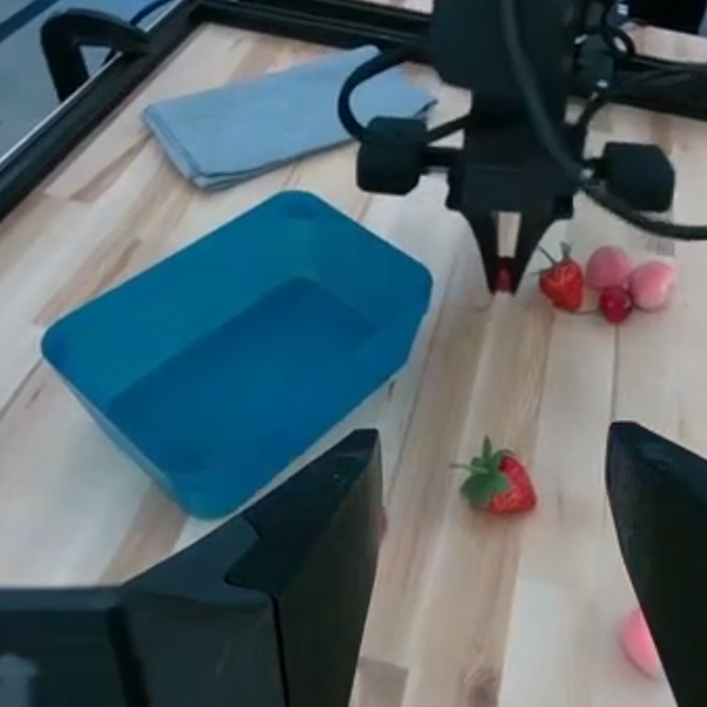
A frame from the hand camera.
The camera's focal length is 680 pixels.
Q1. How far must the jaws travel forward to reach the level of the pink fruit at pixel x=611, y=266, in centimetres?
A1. About 37.7 centimetres along the axis.

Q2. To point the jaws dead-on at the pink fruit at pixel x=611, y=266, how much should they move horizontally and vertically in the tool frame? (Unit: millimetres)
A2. The alignment correction needed for the pink fruit at pixel x=611, y=266 in the gripper's own frame is 119 millimetres right and 63 millimetres down.

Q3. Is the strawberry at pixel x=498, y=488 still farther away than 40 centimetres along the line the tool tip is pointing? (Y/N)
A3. N

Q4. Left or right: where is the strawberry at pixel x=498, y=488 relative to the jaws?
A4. Pretty sure it's right.

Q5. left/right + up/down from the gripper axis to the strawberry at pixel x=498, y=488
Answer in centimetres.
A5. Move the gripper 2.6 centimetres right and 14.3 centimetres down.

